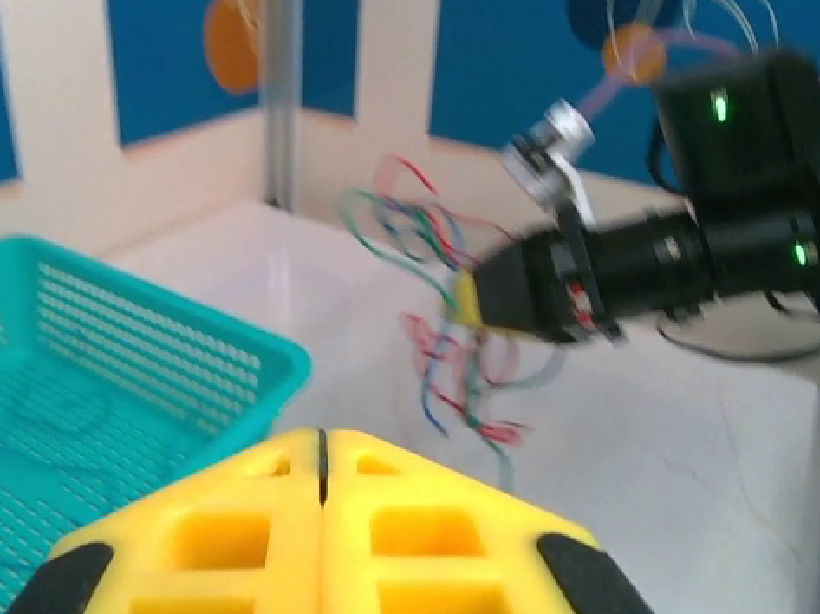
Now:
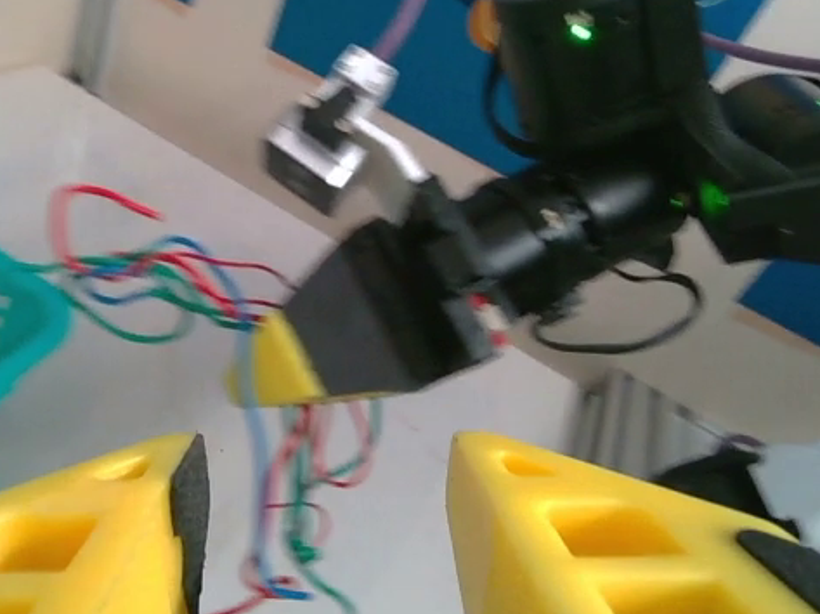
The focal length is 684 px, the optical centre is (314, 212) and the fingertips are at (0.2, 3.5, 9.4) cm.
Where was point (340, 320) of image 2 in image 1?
[501, 286]
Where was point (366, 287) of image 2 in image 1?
[525, 270]
